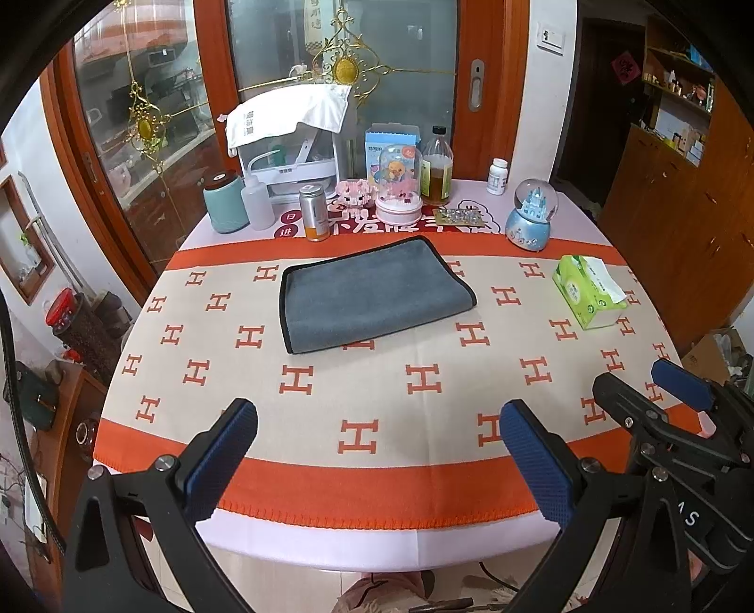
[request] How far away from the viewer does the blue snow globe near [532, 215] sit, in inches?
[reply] about 20.3 inches
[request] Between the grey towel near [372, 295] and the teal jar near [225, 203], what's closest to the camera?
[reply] the grey towel
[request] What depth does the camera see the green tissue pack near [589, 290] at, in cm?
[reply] about 40.2 centimetres
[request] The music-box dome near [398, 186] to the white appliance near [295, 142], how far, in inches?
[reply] about 10.8 inches
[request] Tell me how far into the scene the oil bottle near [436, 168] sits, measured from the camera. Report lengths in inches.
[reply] about 23.3 inches
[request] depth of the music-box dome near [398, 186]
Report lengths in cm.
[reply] about 58.1 centimetres
